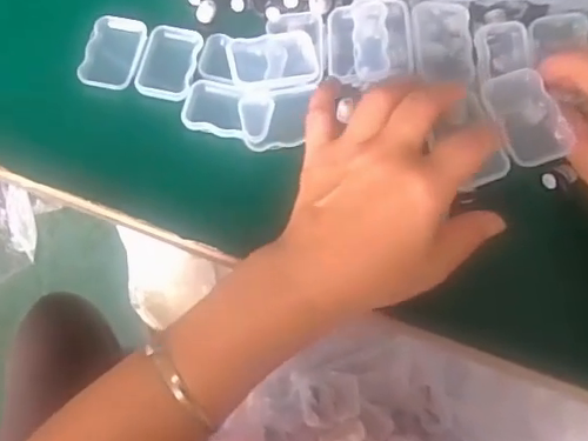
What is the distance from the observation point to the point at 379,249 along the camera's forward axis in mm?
333

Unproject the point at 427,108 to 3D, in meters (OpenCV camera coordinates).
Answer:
(0.068, -0.061, 0.365)

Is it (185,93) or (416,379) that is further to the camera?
(416,379)

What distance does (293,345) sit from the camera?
1.088 feet

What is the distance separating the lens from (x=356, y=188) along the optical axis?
0.344 metres

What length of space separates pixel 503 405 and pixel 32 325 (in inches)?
23.86

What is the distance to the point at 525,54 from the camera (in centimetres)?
43.6

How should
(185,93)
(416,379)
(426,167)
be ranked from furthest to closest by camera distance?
(416,379), (185,93), (426,167)

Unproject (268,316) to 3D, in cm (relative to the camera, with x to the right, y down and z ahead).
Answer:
(-1.4, 4.5, 32.7)

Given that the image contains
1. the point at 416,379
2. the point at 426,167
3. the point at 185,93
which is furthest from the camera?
the point at 416,379

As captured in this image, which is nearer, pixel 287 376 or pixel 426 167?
pixel 426 167

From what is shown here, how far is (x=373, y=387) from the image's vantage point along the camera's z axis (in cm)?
89.2

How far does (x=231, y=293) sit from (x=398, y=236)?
0.085 metres

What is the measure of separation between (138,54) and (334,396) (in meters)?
0.559

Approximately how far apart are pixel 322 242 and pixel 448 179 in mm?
72

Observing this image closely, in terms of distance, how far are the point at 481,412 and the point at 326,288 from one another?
0.655 meters

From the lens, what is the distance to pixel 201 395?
31.7cm

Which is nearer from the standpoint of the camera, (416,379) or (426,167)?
(426,167)

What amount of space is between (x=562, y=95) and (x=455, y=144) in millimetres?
109

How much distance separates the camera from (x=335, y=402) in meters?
0.854

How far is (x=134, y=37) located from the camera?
17.04 inches

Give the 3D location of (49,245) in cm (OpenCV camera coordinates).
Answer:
(-43.0, 4.4, 110.6)

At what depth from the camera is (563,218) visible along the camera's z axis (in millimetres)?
429
